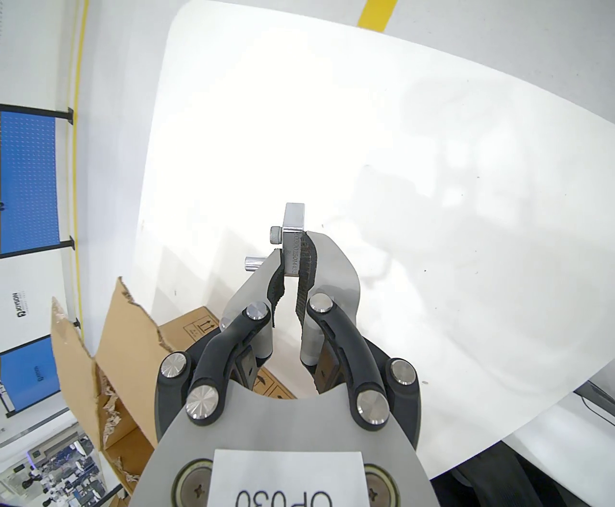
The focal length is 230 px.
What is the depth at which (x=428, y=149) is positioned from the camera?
0.18m

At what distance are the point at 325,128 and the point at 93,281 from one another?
307.1 cm

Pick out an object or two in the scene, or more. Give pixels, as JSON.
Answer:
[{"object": "fitting", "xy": [292, 233]}]

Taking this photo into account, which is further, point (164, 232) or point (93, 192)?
point (93, 192)

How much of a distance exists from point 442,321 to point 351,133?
0.629 ft

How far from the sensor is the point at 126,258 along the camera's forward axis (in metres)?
1.86

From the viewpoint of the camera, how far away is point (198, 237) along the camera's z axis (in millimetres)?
360

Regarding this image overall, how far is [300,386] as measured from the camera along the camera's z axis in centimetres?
30.9

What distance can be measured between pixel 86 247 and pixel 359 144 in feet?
9.97

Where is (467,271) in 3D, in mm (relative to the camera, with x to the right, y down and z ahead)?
(143, 23, 181)

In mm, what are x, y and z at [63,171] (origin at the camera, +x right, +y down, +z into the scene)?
(-2300, -715, 2149)

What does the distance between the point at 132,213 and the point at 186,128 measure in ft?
5.59

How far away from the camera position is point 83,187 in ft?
6.72

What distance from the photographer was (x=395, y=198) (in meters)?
0.20

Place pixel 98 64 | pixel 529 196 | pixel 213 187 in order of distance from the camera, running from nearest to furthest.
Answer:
pixel 529 196, pixel 213 187, pixel 98 64

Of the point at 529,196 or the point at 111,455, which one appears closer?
the point at 529,196

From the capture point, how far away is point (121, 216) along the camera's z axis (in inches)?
69.56

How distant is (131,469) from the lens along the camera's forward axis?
368mm
